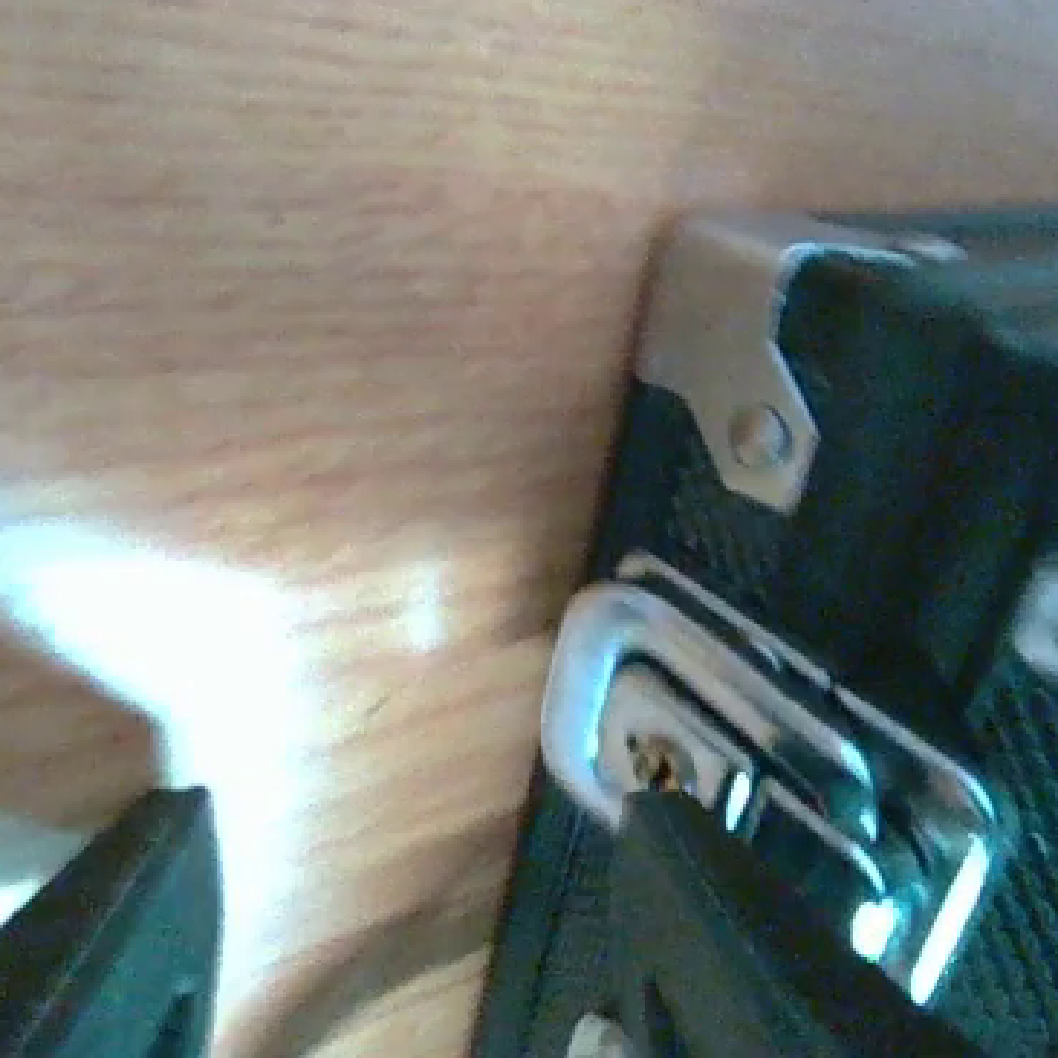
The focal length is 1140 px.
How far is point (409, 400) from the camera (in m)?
0.094
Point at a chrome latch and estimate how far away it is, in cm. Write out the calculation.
Pixel: (672, 692)
Endpoints: (555, 646), (982, 894)
Size in the image = √((982 - 555)² + (894 - 646)²) = 494 px
Physical size ≈ 4.1 cm
Depth = focal length · physical size / size in the image = 1140 · 4.1 / 494 = 9.5 cm
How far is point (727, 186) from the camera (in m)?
0.106
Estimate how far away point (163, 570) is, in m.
0.087
